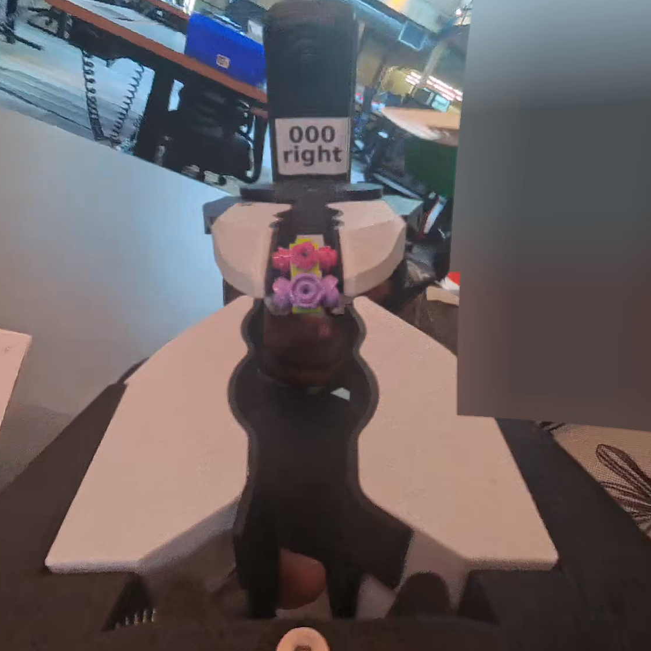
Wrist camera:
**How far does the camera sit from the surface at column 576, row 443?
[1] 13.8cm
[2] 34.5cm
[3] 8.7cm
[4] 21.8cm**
4

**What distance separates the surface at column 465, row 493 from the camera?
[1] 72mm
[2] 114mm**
1

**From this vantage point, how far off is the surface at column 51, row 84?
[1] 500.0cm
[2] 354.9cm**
2

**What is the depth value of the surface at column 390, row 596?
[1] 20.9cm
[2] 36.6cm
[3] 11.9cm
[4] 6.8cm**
1

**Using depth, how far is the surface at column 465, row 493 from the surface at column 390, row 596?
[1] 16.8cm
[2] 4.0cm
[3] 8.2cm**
1

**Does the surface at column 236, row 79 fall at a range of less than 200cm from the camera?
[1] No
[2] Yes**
2

